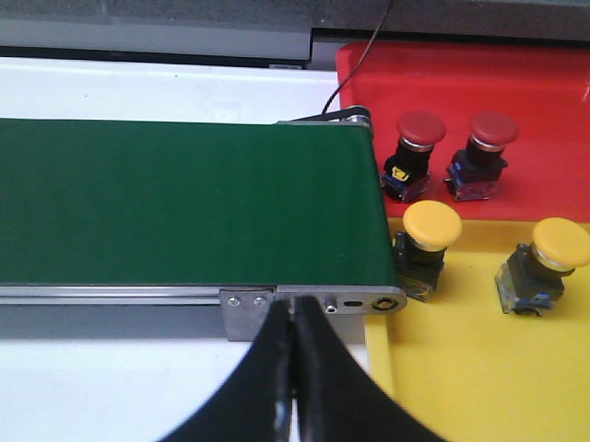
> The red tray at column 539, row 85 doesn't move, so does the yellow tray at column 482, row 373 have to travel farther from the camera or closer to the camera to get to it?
Farther
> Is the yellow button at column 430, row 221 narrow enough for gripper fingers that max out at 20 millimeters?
No
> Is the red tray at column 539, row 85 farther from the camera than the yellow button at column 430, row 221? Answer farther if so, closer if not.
Farther
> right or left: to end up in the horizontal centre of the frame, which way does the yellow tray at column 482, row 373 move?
Left
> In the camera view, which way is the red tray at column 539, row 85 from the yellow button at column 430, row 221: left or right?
Right
